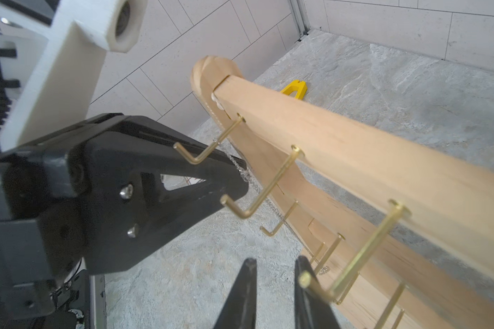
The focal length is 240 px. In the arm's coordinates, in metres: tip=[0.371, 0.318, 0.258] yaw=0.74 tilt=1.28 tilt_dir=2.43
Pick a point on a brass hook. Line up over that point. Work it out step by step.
Brass hook: pixel (229, 130)
Spot straight below the gripper: below the image
Error right in the image ≈ -0.018 m
Error up in the image ≈ 0.060 m
Image right, in the arm's axes = (cos(yaw), sin(yaw)) = (cos(0.74), sin(0.74)) = (0.738, 0.674)
Image up, in the arm's axes = (-sin(yaw), cos(yaw)) = (-0.674, 0.738)
Move = error right · image right + error up · image up = -0.018 · (0.738, 0.674) + 0.060 · (-0.674, 0.738) = (-0.054, 0.032) m
Goal = tip + move = (0.371, 0.318) + (-0.054, 0.032) = (0.317, 0.350) m
Length of the move = √((-0.054)² + 0.032²) = 0.063 m
Lined up to begin with (within 0.02 m)? 0.063 ≥ 0.02, so no
